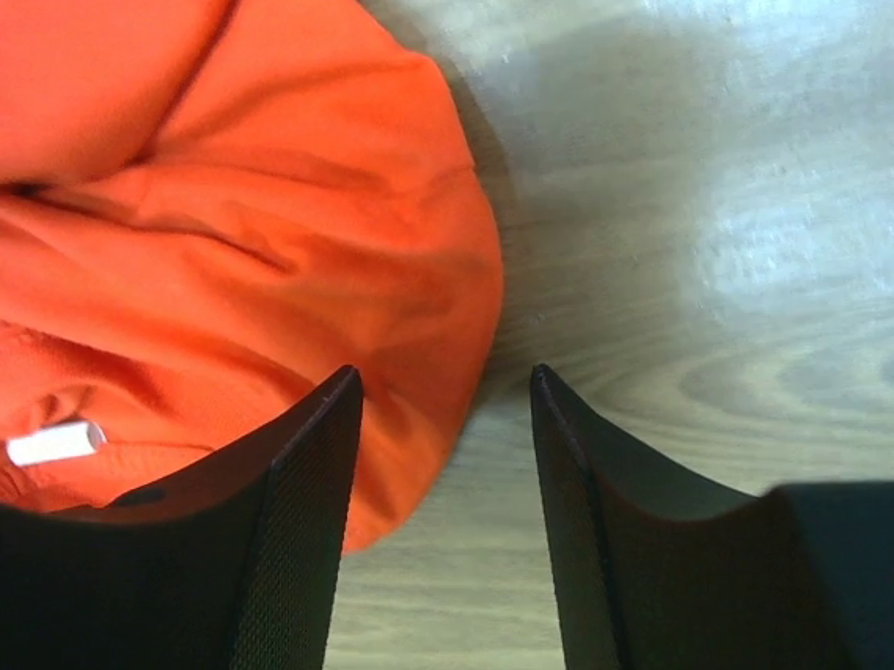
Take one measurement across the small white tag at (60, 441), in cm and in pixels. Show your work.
Actual size ≈ 3.0 cm
Endpoints: (6, 453), (103, 433)
Apparent size = sqrt((103 - 6)^2 + (453 - 433)^2) = 99 px
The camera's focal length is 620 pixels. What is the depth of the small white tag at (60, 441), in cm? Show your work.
Depth = focal length * actual size / apparent size = 620 * 3.0 / 99 = 18.8 cm
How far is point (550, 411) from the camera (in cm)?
11.3
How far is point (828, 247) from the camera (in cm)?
12.6
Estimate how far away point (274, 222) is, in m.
0.14
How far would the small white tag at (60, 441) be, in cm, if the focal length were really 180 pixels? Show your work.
Depth = focal length * actual size / apparent size = 180 * 3.0 / 99 = 5.5 cm
